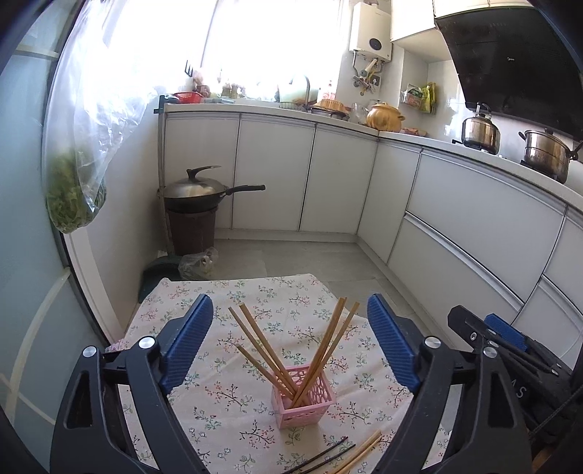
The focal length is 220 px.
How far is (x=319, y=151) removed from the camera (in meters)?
1.173

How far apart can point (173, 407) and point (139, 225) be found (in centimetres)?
77.9

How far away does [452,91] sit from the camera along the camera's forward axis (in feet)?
3.402

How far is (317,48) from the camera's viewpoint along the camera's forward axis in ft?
4.394

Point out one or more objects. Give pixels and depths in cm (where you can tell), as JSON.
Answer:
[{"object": "floral table", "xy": [226, 302]}, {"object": "pink holder", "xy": [303, 398], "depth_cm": 28.0}]

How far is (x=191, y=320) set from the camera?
0.305 ft

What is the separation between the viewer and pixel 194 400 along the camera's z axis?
11.19 inches

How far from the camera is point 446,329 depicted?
69.9cm

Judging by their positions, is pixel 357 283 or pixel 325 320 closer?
pixel 325 320

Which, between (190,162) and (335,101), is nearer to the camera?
(190,162)

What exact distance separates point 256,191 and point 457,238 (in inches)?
39.89

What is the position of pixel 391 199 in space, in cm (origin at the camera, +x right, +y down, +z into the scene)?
(53.8, -20.8, 111.5)

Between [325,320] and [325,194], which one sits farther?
[325,194]

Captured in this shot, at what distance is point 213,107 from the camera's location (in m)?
0.948

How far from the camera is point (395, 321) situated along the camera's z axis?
3.71 inches

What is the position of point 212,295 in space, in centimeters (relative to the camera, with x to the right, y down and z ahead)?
(-19.7, 14.3, 52.6)

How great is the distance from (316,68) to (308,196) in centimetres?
112.8

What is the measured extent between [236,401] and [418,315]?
0.941 metres
